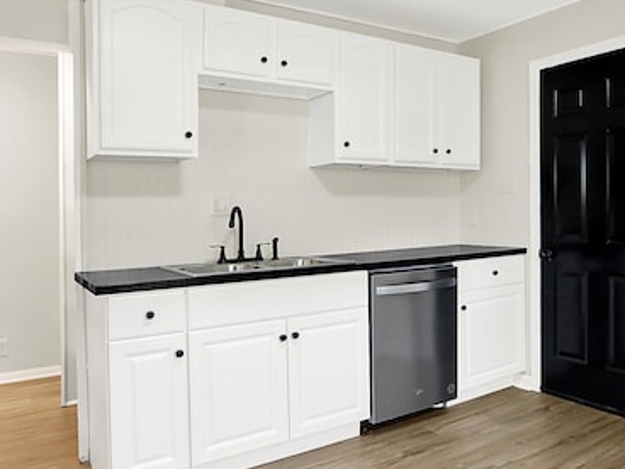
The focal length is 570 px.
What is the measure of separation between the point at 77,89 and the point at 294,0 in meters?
1.38

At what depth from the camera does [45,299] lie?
474 cm

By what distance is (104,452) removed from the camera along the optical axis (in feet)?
8.61

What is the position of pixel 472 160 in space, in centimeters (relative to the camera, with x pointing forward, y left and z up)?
(404, -117, 54)

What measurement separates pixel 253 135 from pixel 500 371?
2219mm

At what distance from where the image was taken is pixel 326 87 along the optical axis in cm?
340

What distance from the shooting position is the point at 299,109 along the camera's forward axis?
147 inches

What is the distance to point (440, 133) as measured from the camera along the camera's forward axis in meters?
3.88

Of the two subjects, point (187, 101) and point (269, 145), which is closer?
point (187, 101)

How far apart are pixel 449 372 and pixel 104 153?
2265 millimetres

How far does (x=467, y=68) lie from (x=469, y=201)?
3.29ft

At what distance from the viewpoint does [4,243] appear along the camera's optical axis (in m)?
4.66

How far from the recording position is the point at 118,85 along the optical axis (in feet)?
9.32

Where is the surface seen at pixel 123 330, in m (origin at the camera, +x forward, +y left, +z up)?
(2.54, 0.77, -0.39)

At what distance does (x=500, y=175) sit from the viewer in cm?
402

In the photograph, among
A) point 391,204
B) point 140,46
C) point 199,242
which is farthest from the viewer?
point 391,204

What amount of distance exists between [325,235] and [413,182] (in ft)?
2.78

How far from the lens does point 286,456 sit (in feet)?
9.79

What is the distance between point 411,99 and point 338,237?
1046mm

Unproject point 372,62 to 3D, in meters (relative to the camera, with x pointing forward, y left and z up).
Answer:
(3.55, -0.38, 1.09)

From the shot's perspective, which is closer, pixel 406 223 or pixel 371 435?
pixel 371 435

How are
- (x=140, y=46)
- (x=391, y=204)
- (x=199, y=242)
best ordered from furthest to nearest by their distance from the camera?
(x=391, y=204) > (x=199, y=242) > (x=140, y=46)

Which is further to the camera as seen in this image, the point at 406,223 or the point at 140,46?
the point at 406,223
